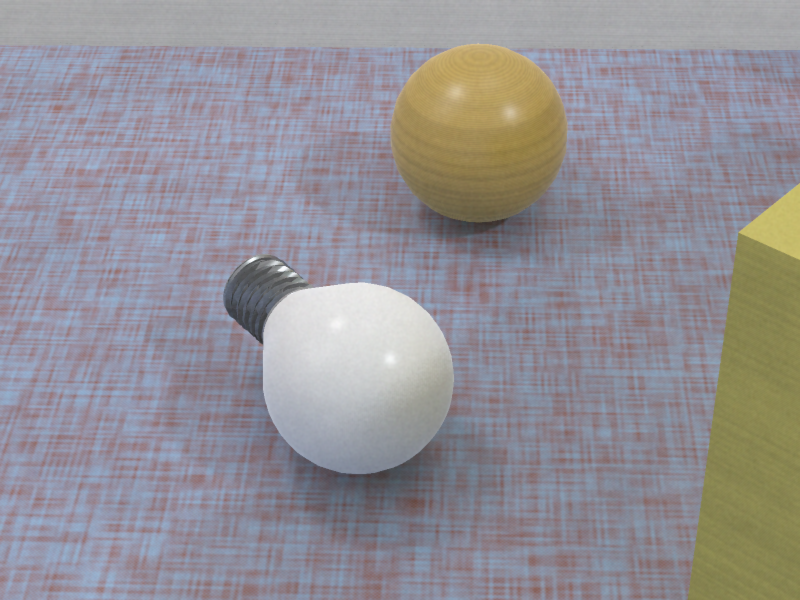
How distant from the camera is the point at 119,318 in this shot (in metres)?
0.574

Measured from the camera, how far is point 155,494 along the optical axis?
0.504m

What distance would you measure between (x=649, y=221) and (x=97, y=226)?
0.212 m

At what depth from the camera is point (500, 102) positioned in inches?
22.56

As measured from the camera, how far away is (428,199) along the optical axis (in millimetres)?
595

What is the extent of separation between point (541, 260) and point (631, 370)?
69 mm

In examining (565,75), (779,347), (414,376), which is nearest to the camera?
(779,347)

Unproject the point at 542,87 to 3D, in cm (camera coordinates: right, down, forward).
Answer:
(5.2, -7.7, 58.5)

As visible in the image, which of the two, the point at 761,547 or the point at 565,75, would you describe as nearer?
the point at 761,547

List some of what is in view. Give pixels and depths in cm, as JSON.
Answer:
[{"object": "ball", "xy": [479, 133], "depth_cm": 57.2}]

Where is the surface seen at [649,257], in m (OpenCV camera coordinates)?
(0.093, -0.016, 0.598)

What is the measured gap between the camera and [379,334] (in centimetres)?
47.5

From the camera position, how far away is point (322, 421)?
475 millimetres

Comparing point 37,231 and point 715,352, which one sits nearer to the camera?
point 715,352

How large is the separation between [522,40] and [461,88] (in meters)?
0.483

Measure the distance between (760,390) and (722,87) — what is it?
0.381 metres

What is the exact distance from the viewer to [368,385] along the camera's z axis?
471mm

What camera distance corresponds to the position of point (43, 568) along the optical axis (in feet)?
1.575
